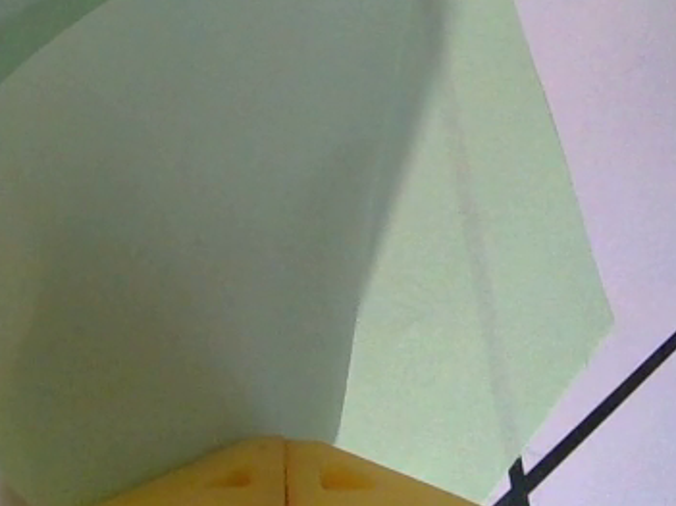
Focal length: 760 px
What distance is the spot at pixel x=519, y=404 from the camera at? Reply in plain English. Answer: The spot at pixel x=519, y=404 appears at a camera distance of 13.3 cm.
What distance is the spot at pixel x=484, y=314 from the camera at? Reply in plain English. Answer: The spot at pixel x=484, y=314 appears at a camera distance of 12.5 cm.
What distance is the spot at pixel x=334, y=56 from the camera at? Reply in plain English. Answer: The spot at pixel x=334, y=56 appears at a camera distance of 9.6 cm.
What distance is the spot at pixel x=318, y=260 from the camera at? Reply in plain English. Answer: The spot at pixel x=318, y=260 appears at a camera distance of 9.8 cm.
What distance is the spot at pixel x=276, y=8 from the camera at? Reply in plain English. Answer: The spot at pixel x=276, y=8 appears at a camera distance of 8.9 cm.
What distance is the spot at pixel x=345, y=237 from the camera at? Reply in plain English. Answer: The spot at pixel x=345, y=237 appears at a camera distance of 10.1 cm.
